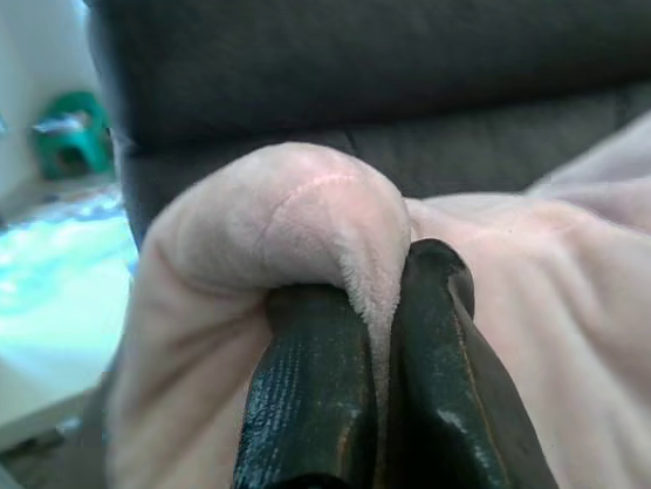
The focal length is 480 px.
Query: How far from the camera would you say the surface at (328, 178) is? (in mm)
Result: 75 millimetres
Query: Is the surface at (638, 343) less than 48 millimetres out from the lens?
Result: No
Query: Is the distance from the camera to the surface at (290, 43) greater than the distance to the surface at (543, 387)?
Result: Yes
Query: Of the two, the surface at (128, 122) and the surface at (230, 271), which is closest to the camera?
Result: The surface at (230, 271)
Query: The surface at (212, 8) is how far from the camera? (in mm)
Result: 470 millimetres
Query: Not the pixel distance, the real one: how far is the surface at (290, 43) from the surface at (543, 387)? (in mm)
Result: 453 millimetres
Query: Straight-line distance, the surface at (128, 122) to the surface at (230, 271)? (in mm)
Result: 496 millimetres
